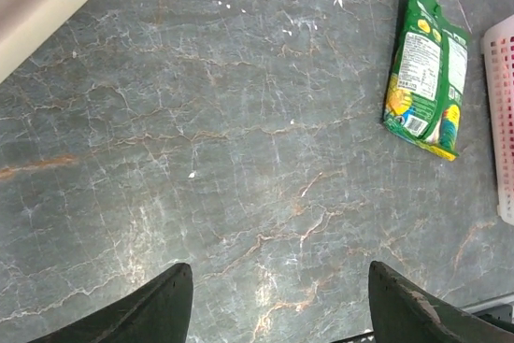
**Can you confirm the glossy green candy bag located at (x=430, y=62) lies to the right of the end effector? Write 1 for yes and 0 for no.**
1

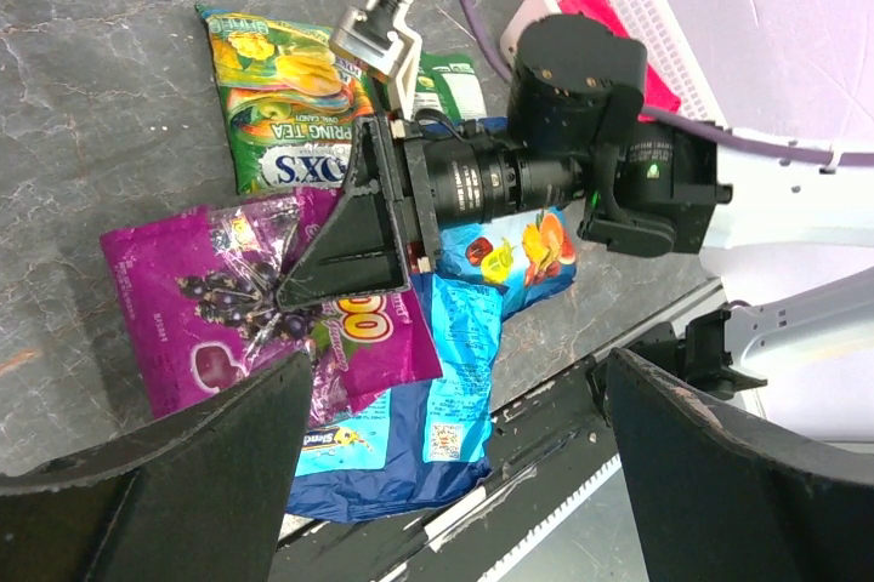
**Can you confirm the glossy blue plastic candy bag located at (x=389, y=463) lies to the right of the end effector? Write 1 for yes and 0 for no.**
0

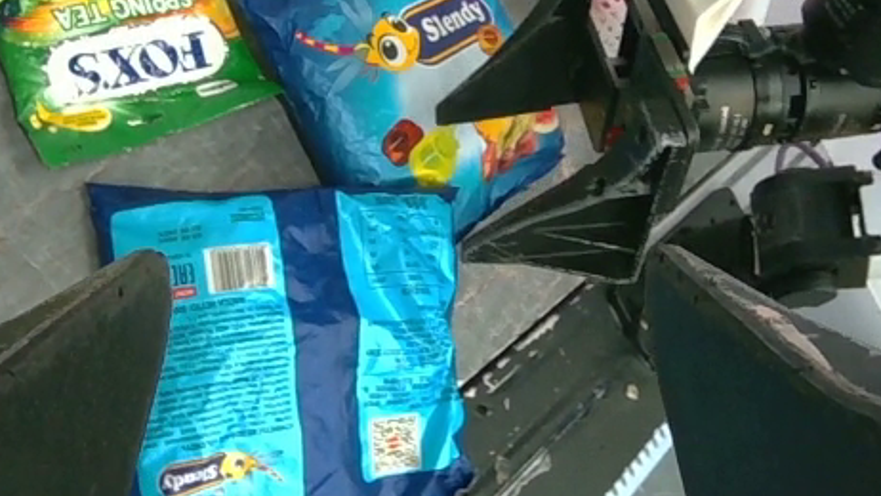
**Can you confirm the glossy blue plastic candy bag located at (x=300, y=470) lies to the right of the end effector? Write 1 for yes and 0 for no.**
0

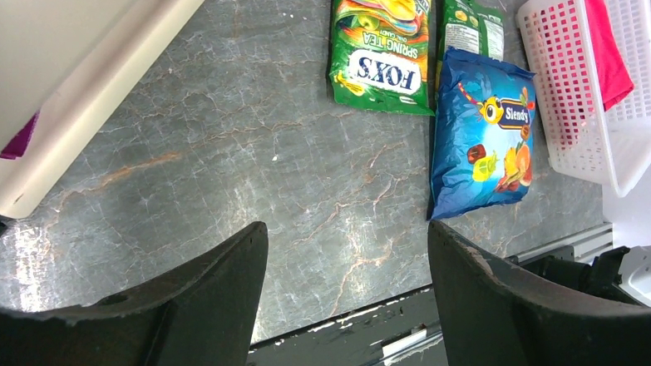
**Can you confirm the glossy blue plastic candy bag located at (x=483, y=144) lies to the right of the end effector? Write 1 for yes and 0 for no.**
1

